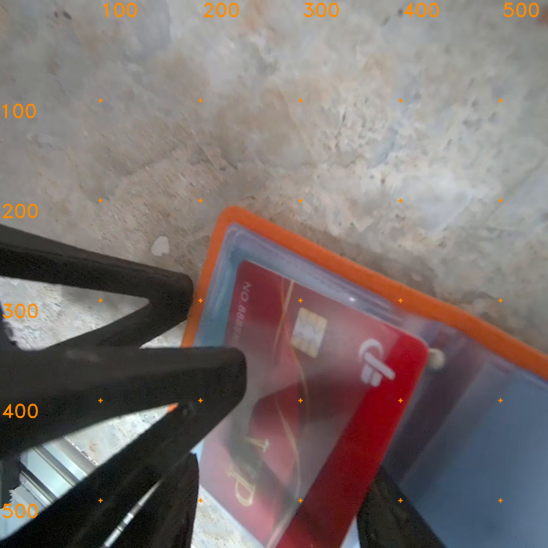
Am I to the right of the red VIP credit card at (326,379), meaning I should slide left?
No

